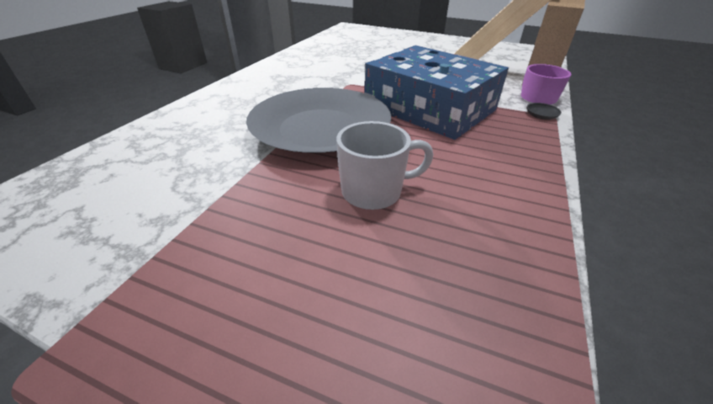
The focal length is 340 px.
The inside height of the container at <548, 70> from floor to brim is 49 millimetres.
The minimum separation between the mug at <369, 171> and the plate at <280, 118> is 26 millimetres.
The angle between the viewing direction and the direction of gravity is 50°.
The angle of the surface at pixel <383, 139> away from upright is 2°.
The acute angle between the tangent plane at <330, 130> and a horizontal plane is 0°.
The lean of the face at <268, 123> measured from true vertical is 65°.
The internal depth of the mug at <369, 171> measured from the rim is 64 millimetres.
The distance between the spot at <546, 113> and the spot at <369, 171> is 416 millimetres.
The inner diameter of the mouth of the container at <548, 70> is 68 millimetres.
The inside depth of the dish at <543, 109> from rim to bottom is 7 millimetres.
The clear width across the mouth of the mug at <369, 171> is 73 millimetres.
